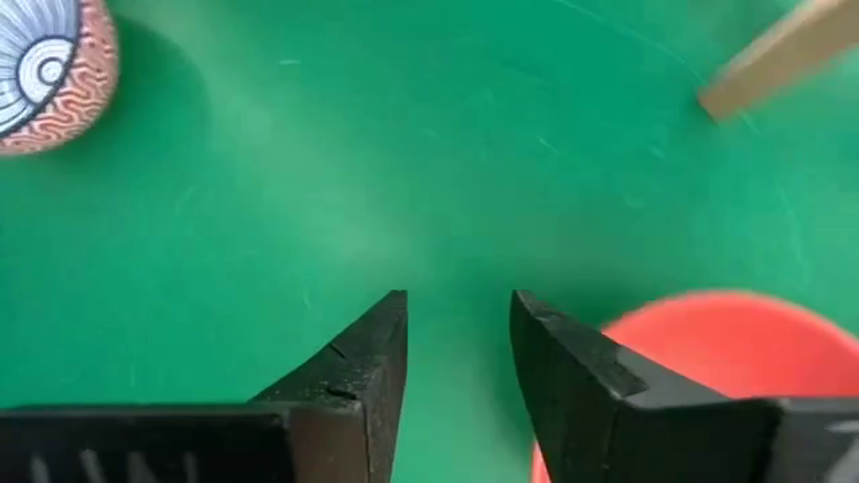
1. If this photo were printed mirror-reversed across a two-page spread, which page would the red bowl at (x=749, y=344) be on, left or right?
left
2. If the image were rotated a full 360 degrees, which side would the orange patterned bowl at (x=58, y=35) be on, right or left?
left
